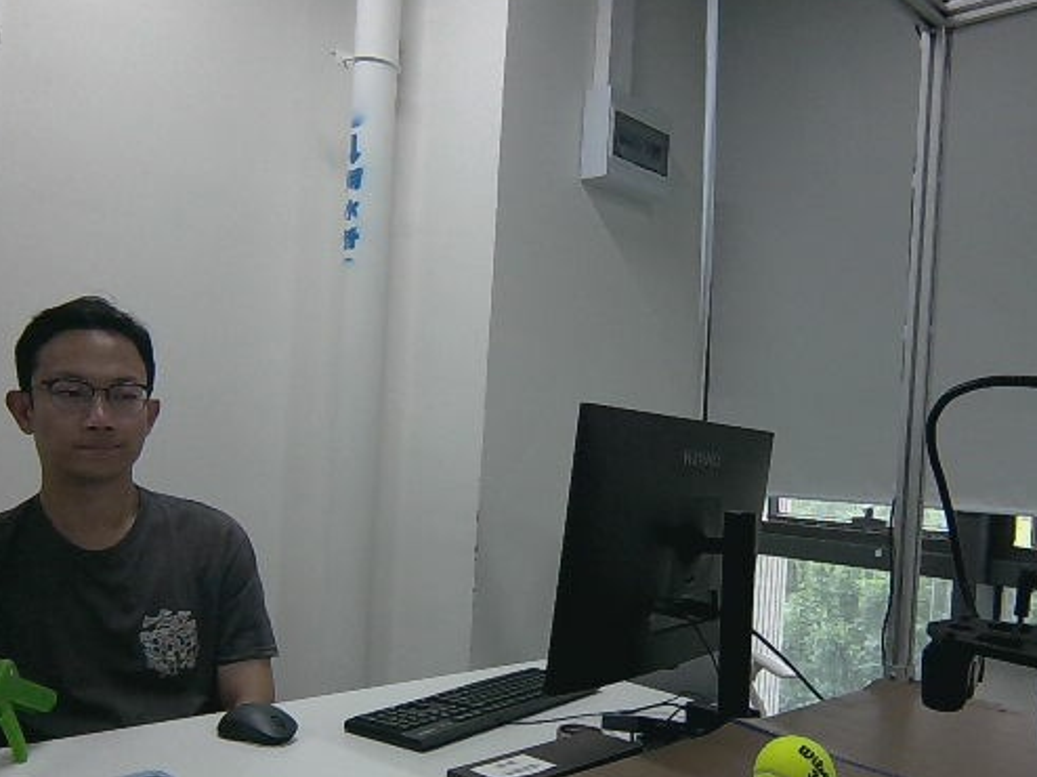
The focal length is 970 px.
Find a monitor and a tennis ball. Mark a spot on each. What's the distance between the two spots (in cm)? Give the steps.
Monitor: at (643, 603), depth ≈ 117.0 cm
Tennis ball: at (792, 769), depth ≈ 79.8 cm
Difference across the image ≈ 13.5 cm
Depth difference = 117.0 − 79.8 = 37.2 cm
Total distance = √(difference across the image² + depth difference²) = √(13.5² + 37.2²) = 39.6 cm
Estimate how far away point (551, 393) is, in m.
2.584
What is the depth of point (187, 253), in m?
2.347
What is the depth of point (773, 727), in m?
1.085
